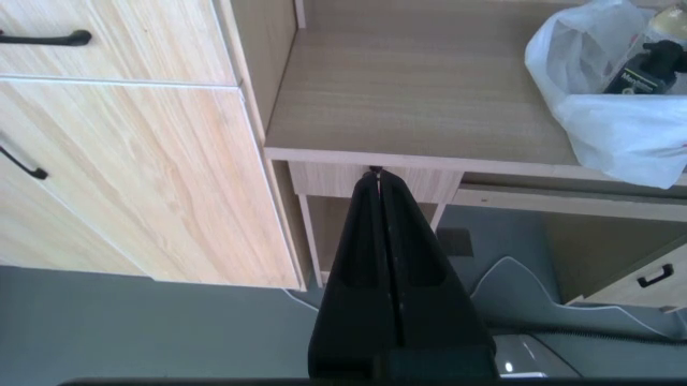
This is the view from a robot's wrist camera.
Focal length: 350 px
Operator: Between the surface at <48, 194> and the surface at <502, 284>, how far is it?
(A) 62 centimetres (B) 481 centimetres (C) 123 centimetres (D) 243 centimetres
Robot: (C) 123 centimetres
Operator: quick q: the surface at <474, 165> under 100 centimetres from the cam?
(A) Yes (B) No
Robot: (A) Yes
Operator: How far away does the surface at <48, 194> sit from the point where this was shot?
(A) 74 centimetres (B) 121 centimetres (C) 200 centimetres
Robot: (A) 74 centimetres
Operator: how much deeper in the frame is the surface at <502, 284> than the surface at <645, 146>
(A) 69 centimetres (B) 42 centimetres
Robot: (A) 69 centimetres
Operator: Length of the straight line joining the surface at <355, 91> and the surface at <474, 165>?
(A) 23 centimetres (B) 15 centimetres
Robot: (A) 23 centimetres
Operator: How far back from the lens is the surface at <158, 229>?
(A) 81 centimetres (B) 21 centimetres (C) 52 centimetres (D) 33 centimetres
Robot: (A) 81 centimetres
